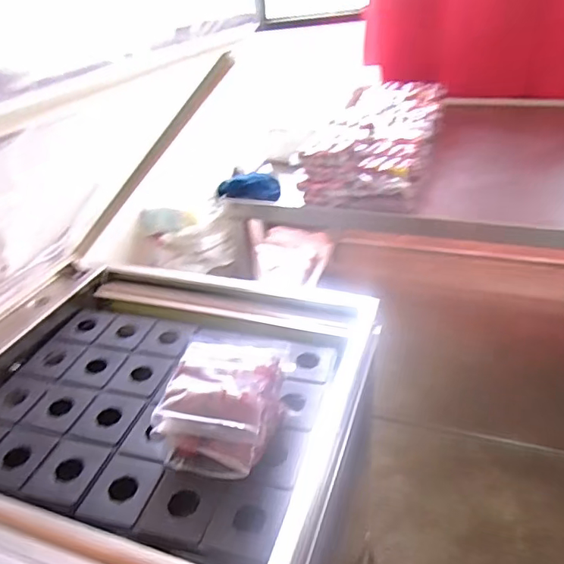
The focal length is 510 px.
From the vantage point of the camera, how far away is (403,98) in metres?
1.670

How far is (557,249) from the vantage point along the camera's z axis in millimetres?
2293

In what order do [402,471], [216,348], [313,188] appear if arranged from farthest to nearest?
[402,471]
[313,188]
[216,348]

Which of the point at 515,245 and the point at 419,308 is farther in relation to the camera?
the point at 419,308

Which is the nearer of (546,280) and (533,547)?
(533,547)

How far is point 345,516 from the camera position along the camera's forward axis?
4.198ft

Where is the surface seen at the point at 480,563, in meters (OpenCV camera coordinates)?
(0.505, 0.718, 1.289)

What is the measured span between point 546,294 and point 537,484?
3.814 ft

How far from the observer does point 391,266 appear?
277.6cm

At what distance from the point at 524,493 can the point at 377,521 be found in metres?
0.433

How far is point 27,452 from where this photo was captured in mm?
676

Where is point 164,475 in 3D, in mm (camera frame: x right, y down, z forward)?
(-146, 240, 626)

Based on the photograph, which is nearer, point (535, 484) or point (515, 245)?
point (535, 484)

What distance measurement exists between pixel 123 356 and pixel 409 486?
1020 mm

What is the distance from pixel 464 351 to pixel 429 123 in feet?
4.796

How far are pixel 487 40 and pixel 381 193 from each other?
1263 mm

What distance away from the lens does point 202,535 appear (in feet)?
1.865

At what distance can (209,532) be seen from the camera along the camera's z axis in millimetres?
570

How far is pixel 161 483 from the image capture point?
62.0cm

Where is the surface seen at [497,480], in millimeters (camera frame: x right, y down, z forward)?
(636, 585, 1492)

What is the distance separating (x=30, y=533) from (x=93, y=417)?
167mm

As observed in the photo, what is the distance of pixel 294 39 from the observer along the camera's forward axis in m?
2.043

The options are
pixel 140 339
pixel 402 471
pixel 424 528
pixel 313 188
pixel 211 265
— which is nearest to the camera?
pixel 140 339
